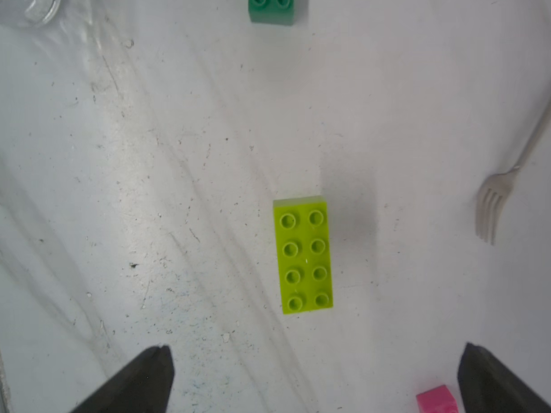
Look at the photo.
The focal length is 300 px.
Getting the TCP in line with the silver fork takes 20.2 cm to the right and 2.4 cm up.
The side offset from the fingertips to the pink brick works out to 11.4 cm to the right.
Only counting the approach direction, the silver fork is forward of the fingertip plane by 20.0 cm.
